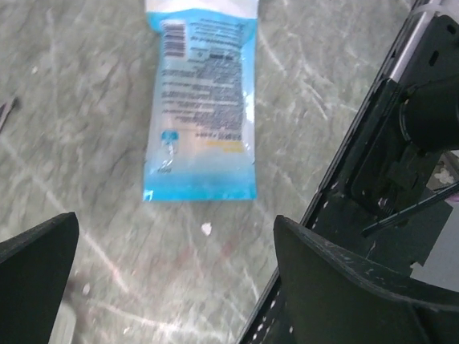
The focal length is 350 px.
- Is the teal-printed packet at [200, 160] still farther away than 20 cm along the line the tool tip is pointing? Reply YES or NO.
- NO
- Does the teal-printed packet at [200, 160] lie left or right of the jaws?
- Going by the photo, right.
